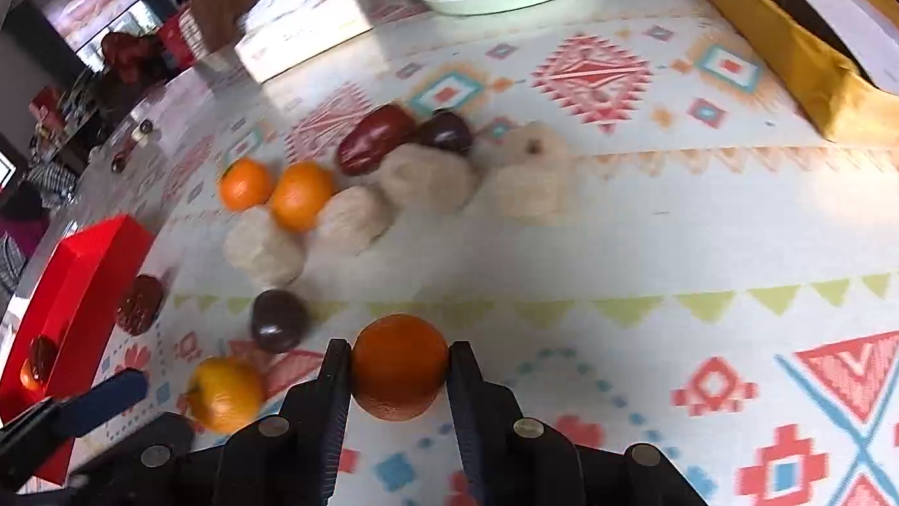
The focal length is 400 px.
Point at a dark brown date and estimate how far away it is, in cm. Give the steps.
Pixel: (385, 127)
Opposite edges: (340, 170), (404, 111)
Size in the image = sqrt((404 - 340)^2 + (170 - 111)^2) = 87 px
True size ≈ 4.6 cm
Depth = focal length * true size / size in the image = 400 * 4.6 / 87 = 21.1 cm
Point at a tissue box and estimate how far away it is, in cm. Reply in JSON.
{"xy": [305, 31], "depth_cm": 35.7}
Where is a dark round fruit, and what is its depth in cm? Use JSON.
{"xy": [280, 320], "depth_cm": 15.7}
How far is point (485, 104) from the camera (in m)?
0.22
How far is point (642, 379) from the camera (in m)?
0.10
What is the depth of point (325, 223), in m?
0.18
